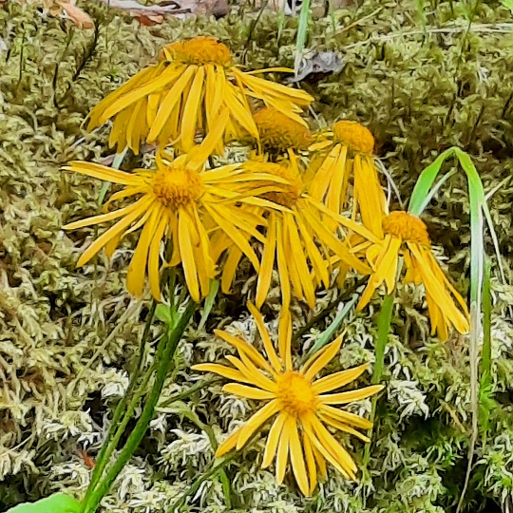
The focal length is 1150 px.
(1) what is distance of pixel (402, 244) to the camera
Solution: around 28 cm
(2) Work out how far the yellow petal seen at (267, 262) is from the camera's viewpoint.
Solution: around 26 cm
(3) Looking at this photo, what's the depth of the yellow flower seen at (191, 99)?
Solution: around 28 cm
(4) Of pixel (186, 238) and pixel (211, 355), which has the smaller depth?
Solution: pixel (186, 238)
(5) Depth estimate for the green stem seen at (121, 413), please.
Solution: around 28 cm
